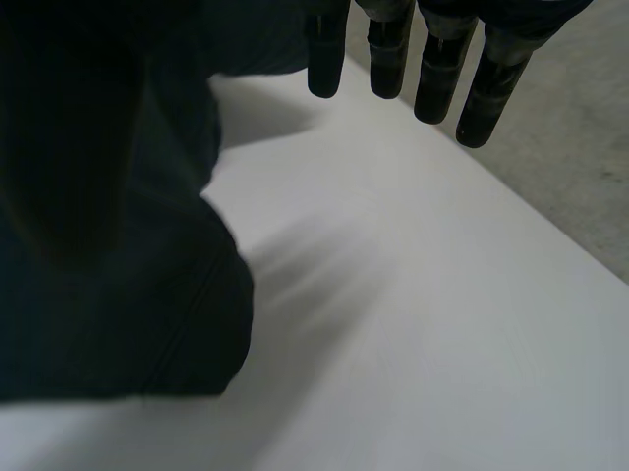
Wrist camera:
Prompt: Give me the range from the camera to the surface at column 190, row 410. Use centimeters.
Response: The camera is 19.1 cm from the surface at column 190, row 410.

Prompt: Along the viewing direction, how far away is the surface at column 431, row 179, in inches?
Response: Maybe 20.7 in.

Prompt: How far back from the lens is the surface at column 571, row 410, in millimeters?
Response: 331 mm, roughly.

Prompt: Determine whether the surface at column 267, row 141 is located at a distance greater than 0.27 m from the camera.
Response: yes

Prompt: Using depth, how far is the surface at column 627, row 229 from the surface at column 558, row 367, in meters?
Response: roughly 0.372 m

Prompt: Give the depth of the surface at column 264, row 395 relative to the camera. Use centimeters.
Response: The depth is 21.4 cm.

